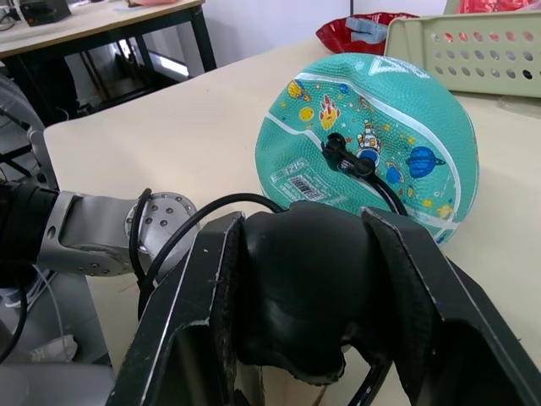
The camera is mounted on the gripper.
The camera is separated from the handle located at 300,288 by 7 centimetres.
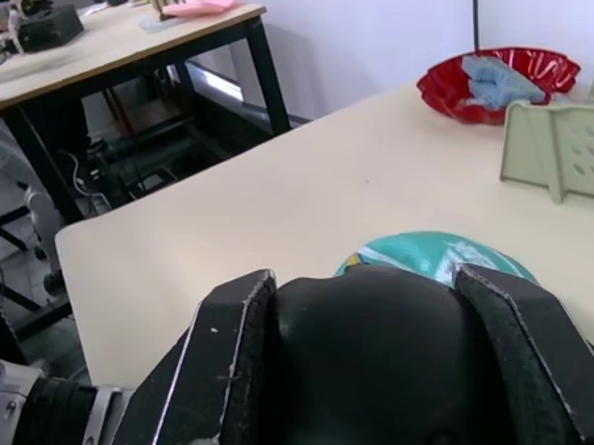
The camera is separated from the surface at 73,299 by 65 centimetres.
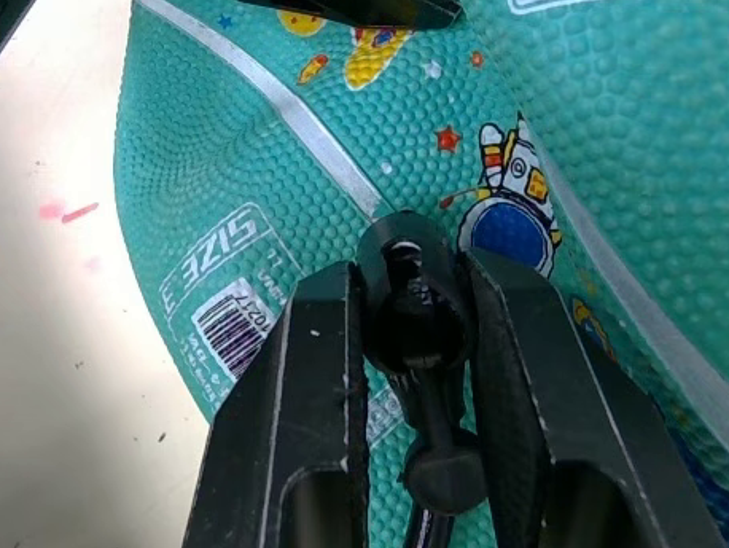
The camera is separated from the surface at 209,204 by 14 centimetres.
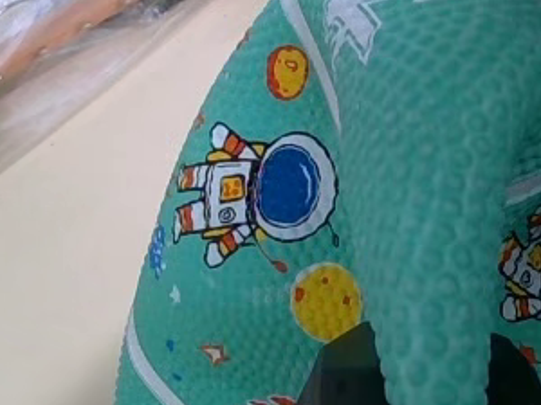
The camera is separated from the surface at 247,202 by 12 centimetres.
